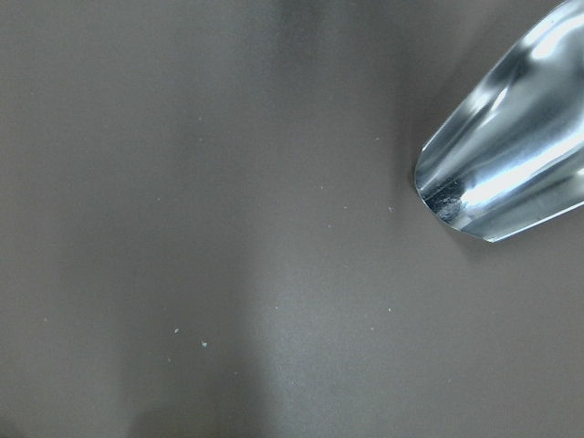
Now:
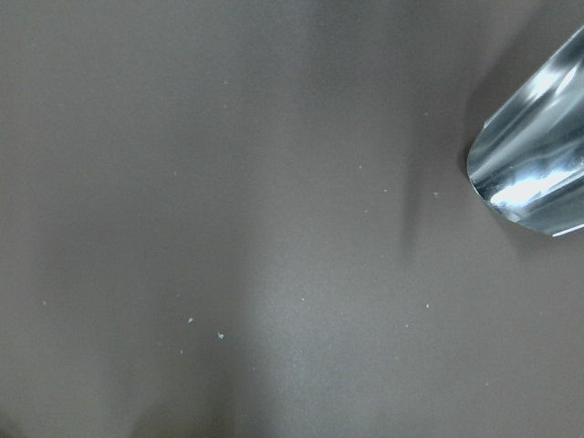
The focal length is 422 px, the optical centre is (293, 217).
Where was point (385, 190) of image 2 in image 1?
[345, 207]
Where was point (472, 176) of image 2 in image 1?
[421, 189]
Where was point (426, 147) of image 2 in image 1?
[379, 168]
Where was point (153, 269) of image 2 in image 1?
[142, 285]
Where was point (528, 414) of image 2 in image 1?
[490, 408]
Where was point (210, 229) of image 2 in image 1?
[191, 247]
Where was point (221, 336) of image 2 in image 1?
[204, 344]
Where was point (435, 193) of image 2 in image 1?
[390, 208]
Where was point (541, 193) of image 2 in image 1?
[481, 202]
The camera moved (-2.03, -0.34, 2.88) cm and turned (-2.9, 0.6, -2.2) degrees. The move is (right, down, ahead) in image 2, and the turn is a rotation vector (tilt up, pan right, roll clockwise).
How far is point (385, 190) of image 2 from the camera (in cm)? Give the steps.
In image 1: (345, 207)
Lens distortion: small
Corrected for the turn = (345, 207) rotated by (2.9, -0.6, 2.2) degrees = (341, 188)
Parallax in x = 341 − 385 = -44 px
Pixels from centre = 341 − 293 = 48 px
Depth = (focal length × move right − pixels from centre × move ahead) ÷ parallax = (422 × (-2.03) − 48 × 2.88) ÷ (-44) = (-856.66 − 138.24) ÷ (-44) = -994.9 ÷ (-44) = 22.6 cm
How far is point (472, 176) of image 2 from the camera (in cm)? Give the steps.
In image 1: (421, 189)
Lens distortion: small
Corrected for the turn = (421, 189) rotated by (2.9, -0.6, 2.2) degrees = (418, 172)
Parallax in x = 418 − 472 = -54 px
Pixels from centre = 418 − 293 = 125 px
Depth = (focal length × move right − pixels from centre × move ahead) ÷ parallax = (422 × (-2.03) − 125 × 2.88) ÷ (-54) = (-856.66 − 360) ÷ (-54) = -1216.66 ÷ (-54) = 22.5 cm
